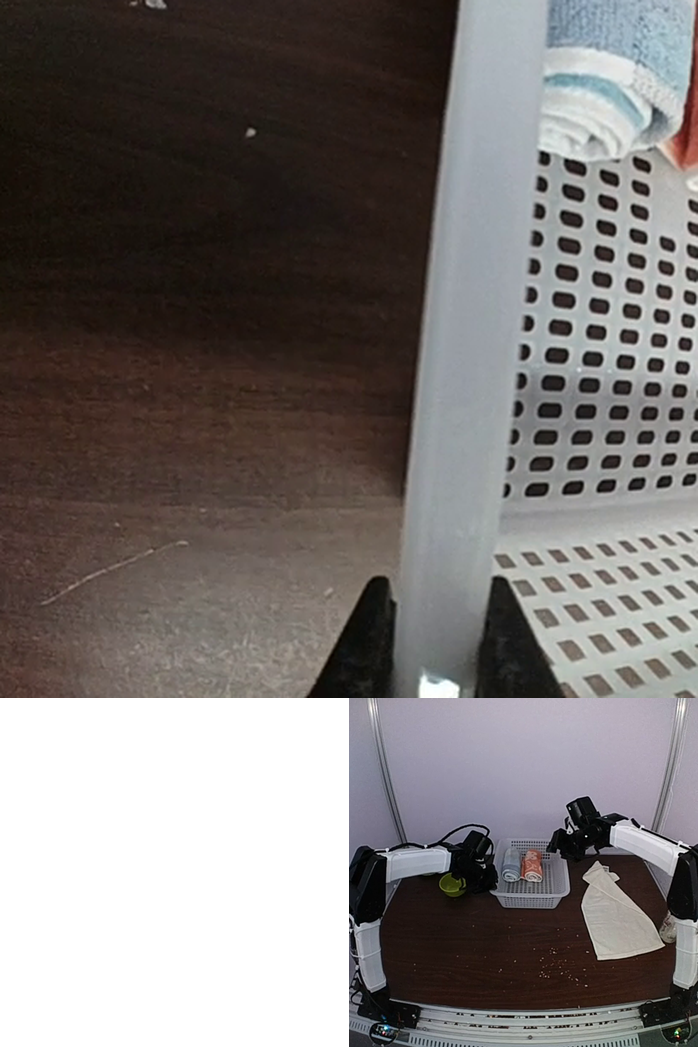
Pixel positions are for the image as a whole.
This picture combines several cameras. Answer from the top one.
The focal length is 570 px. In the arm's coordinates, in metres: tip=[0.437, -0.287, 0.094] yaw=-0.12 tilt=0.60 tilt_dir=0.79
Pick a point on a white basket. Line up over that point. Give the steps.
White basket: pixel (442, 310)
Spot straight below the gripper: (333, 488)
Offset right in the image ≈ -0.010 m, ignoring height (the point only appears right of the landing spot because of the viewpoint)
Offset up in the image ≈ 0.052 m
Image right, in the arm's axes = (cos(yaw), sin(yaw)) = (cos(-0.12), sin(-0.12)) = (0.993, -0.120)
Image up, in the arm's axes = (-sin(yaw), cos(yaw)) = (0.120, 0.993)
Move = offset right × image right + offset up × image up = -0.010 × (0.993, -0.120) + 0.052 × (0.120, 0.993) = (-0.004, 0.053) m
Goal = tip + move = (0.437, -0.287) + (-0.004, 0.053) = (0.433, -0.234) m
Length of the move = √((-0.004)² + 0.053²) = 0.053 m
Lined up already (within 0.02 m)? 0.053 ≥ 0.02, so no
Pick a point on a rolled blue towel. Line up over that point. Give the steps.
Rolled blue towel: pixel (621, 2)
Spot straight below the gripper: (333, 488)
Offset right in the image ≈ 0.049 m
Offset up in the image ≈ 0.127 m
Image right, in the arm's axes = (cos(yaw), sin(yaw)) = (cos(-0.12), sin(-0.12)) = (0.993, -0.120)
Image up, in the arm's axes = (-sin(yaw), cos(yaw)) = (0.120, 0.993)
Move = offset right × image right + offset up × image up = 0.049 × (0.993, -0.120) + 0.127 × (0.120, 0.993) = (0.064, 0.120) m
Goal = tip + move = (0.437, -0.287) + (0.064, 0.120) = (0.501, -0.167) m
Length of the move = √(0.064² + 0.120²) = 0.136 m
Lined up already (within 0.02 m)? 0.136 ≥ 0.02, so no
